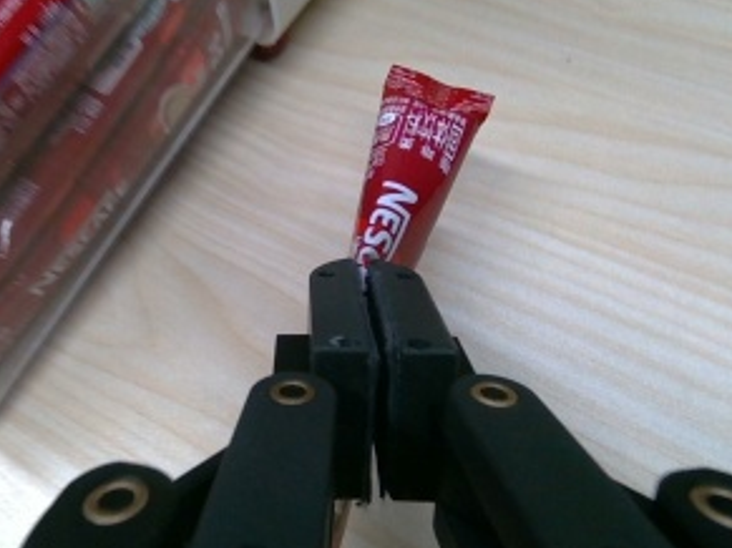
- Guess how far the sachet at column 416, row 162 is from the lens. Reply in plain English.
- From the viewpoint of this photo, the sachet at column 416, row 162 is 11.6 cm away.
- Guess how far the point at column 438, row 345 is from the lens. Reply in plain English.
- From the viewpoint of this photo, the point at column 438, row 345 is 7.7 cm away.
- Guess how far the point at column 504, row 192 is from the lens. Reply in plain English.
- From the viewpoint of this photo, the point at column 504, row 192 is 16.9 cm away.
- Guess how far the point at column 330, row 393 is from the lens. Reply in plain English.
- From the viewpoint of this photo, the point at column 330, row 393 is 7.0 cm away.
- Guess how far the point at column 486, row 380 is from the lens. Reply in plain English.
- From the viewpoint of this photo, the point at column 486, row 380 is 7.5 cm away.
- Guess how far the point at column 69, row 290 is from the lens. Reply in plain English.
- From the viewpoint of this photo, the point at column 69, row 290 is 14.3 cm away.
